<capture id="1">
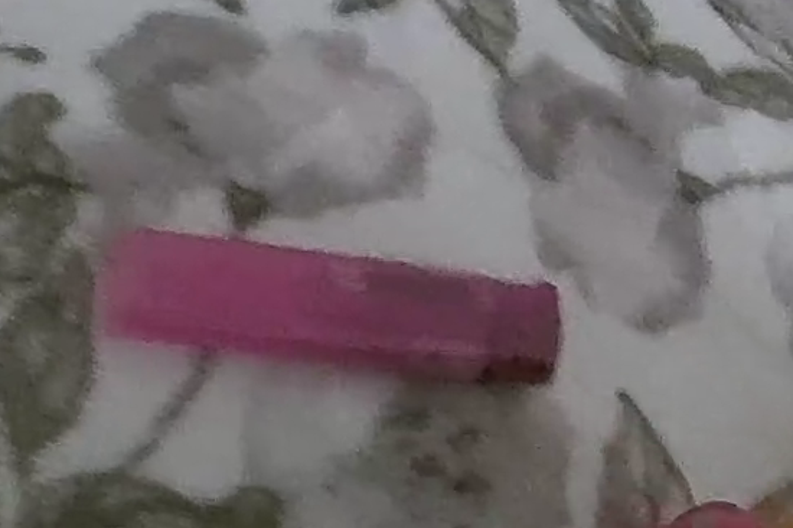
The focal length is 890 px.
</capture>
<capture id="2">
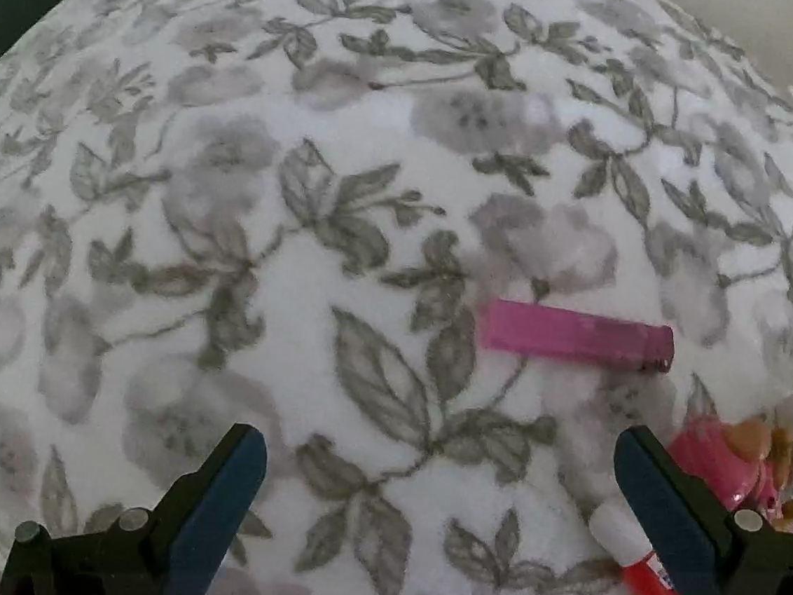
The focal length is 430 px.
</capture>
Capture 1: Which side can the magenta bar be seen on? left
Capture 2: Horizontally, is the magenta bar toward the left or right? right
